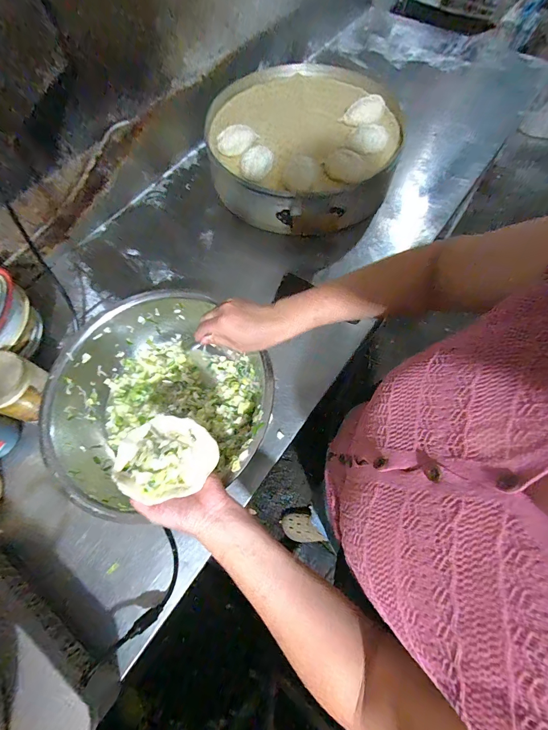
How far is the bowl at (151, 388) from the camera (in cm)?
56.8
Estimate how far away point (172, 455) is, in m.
0.39
